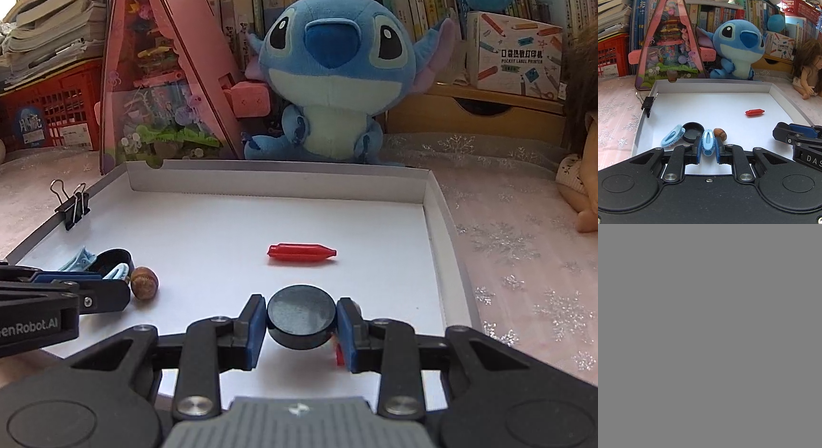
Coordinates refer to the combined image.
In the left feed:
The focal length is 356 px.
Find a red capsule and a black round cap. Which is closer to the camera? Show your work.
Red capsule: at (302, 253), depth ≈ 23.4 cm
Black round cap: at (302, 316), depth ≈ 13.2 cm
Depths: 13.2 < 23.4
Answer: black round cap
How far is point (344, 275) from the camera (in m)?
0.224
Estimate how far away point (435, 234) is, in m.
0.244
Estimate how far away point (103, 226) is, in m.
0.281
